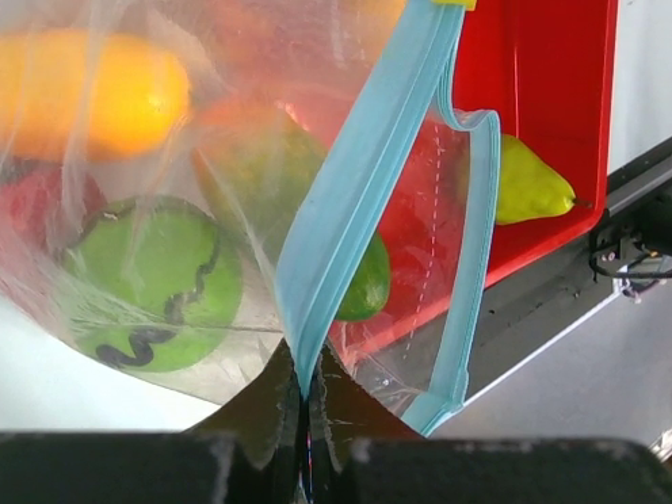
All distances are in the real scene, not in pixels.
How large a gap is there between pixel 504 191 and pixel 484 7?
141mm

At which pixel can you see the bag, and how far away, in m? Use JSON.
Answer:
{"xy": [37, 7], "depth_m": 0.257}

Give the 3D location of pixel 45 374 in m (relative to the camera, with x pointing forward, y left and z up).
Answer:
(0.320, 0.184, -0.077)

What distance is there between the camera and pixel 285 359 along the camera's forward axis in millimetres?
119

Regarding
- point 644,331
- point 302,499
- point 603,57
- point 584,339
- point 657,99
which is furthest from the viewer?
point 644,331

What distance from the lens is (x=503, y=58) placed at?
1.457 feet

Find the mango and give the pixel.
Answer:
(64, 94)

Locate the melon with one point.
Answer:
(151, 283)

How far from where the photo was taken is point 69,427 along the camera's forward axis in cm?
33.9

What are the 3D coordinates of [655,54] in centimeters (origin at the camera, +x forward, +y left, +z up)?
(54.6, -31.5, 19.5)

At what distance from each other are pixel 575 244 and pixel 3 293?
53.3 centimetres

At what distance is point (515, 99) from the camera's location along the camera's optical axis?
1.519 ft

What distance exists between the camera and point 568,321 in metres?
0.62

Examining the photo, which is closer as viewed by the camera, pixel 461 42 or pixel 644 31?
pixel 461 42

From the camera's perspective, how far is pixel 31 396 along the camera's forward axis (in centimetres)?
31.9

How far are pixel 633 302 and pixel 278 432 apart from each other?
722 mm

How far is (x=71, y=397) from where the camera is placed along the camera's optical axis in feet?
1.09

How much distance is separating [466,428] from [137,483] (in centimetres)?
59.9

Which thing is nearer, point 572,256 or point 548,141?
point 548,141

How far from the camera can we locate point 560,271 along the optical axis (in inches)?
22.91
